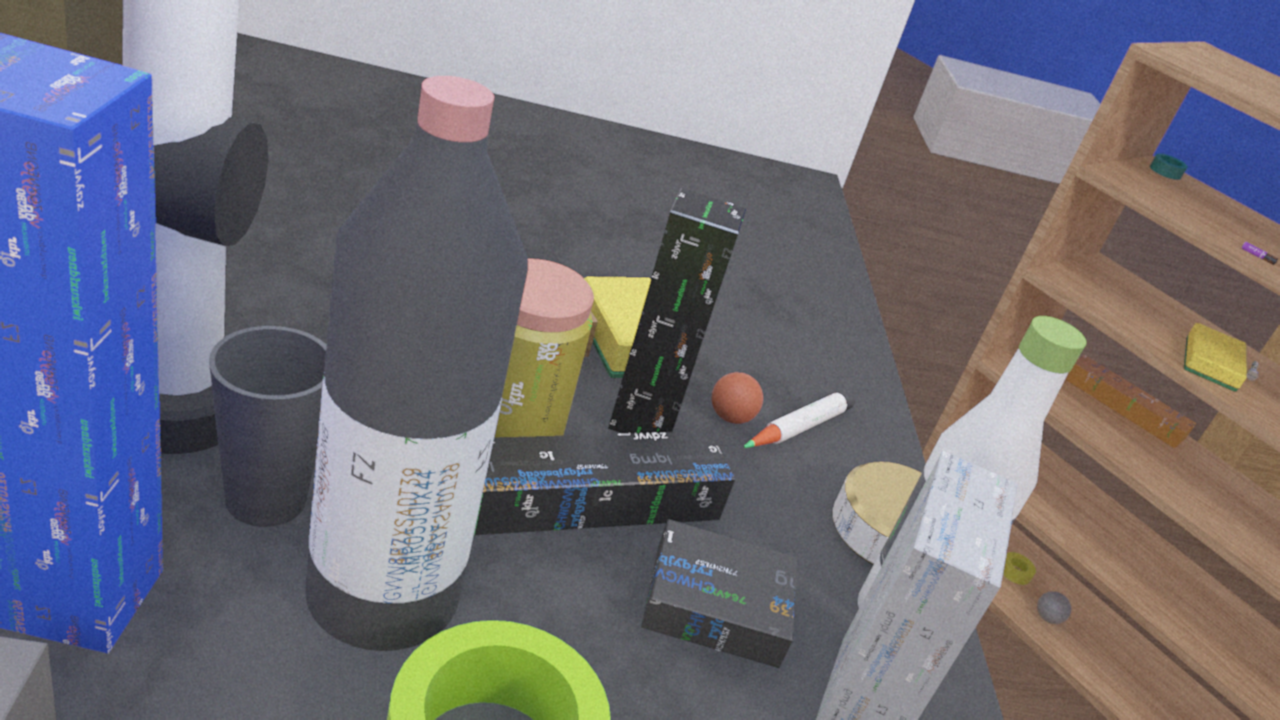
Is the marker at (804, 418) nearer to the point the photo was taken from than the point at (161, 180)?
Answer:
nope
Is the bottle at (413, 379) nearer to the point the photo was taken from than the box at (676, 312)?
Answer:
yep
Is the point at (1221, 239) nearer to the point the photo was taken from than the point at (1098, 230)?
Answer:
yep
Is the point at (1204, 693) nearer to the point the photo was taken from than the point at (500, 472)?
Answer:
nope
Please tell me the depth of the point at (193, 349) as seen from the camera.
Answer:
approximately 25.6 in
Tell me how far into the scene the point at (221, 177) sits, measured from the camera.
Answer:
approximately 22.5 in
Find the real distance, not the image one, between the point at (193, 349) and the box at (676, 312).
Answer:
approximately 12.1 in
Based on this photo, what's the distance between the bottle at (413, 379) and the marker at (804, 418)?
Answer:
approximately 16.8 in
